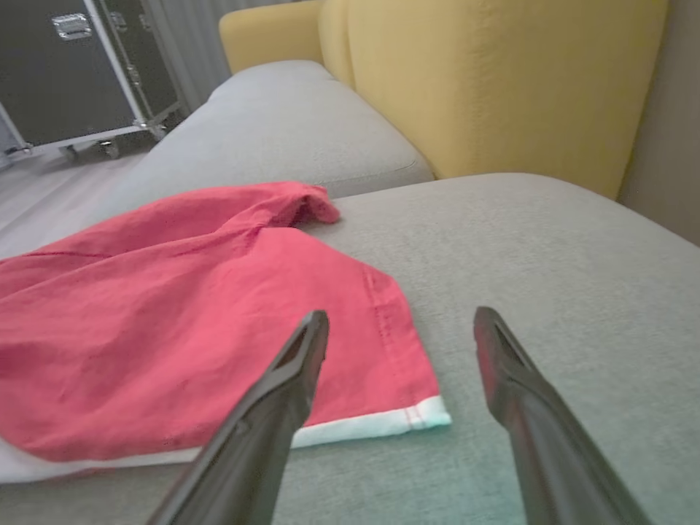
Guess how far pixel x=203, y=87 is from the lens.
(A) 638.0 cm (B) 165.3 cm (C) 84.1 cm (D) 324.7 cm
(D) 324.7 cm
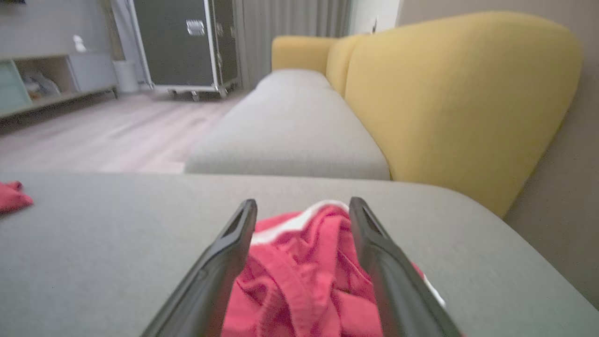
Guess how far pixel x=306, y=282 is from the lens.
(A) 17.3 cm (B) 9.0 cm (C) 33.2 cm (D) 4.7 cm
(A) 17.3 cm
